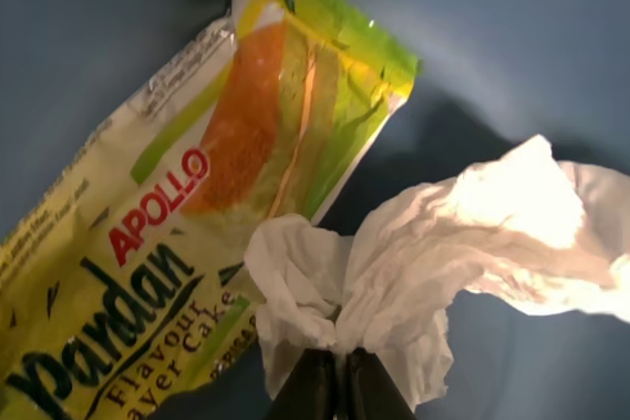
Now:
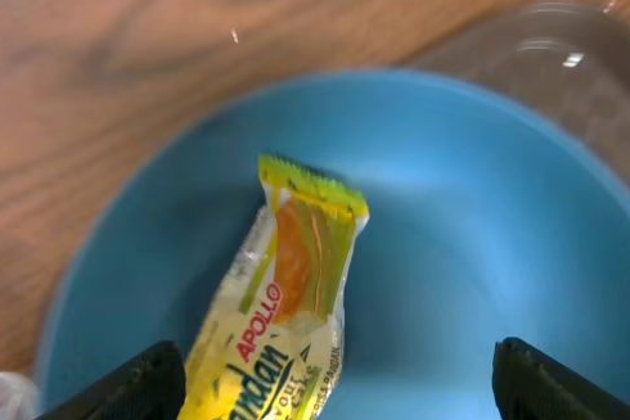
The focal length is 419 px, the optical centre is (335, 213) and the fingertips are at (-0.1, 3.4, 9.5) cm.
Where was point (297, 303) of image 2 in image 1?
[235, 194]
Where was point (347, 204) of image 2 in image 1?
[382, 68]
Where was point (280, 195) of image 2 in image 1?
[263, 13]
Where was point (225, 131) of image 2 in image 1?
out of view
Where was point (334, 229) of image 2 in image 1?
[345, 99]
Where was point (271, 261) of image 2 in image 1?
[207, 111]
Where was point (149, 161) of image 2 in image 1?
out of view
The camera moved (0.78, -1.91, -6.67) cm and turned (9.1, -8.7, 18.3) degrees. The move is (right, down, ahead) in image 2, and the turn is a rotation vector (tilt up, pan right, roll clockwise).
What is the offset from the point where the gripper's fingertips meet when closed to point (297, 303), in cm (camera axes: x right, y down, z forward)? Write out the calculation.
Match in image 1: (235, 194)
Lens distortion: small
With the camera's turn undone = (235, 194) rotated by (-9.1, 8.7, -18.3) degrees = (308, 281)
Parallax in y = 281 - 303 = -22 px
Pixels from centre = 281 - 213 = 68 px
Depth = (focal length * move down - pixels from centre * move ahead) / parallax = (419 * (-1.91) - 68 * (-6.67)) / (-22) = (-800.29 - (-453.56)) / (-22) = -346.73 / (-22) = 15.8 cm
Right of the camera = (x - centre x) * depth / focal length = (297 - 335) * 15.8 / 419 = -1.4 cm
Down from the camera = (y - centre y) * depth / focal length = (303 - 213) * 15.8 / 419 = 3.4 cm
Offset = (right, down, depth) - fingertips = (-1.4, 3.4, 15.8) - (-0.1, 3.4, 9.5) = (-1.3, 0.0, 6.3) cm
Between the fingers? no
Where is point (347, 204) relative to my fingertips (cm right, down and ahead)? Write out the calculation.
Match in image 1: (382, 68)
Lens distortion: small
With the camera's turn undone = (382, 68) rotated by (-9.1, 8.7, -18.3) degrees = (406, 119)
Parallax in y = 119 - 204 = -85 px
Pixels from centre = 119 - 213 = -94 px
Depth = (focal length * move down - pixels from centre * move ahead) / parallax = (419 * (-1.91) - (-94) * (-6.67)) / (-85) = (-800.29 - 626.98) / (-85) = -1427.27 / (-85) = 16.8 cm
Right of the camera = (x - centre x) * depth / focal length = (347 - 335) * 16.8 / 419 = 0.5 cm
Down from the camera = (y - centre y) * depth / focal length = (204 - 213) * 16.8 / 419 = -0.4 cm
Offset = (right, down, depth) - fingertips = (0.5, -0.4, 16.8) - (-0.1, 3.4, 9.5) = (0.6, -3.8, 7.3) cm
Between the fingers? no
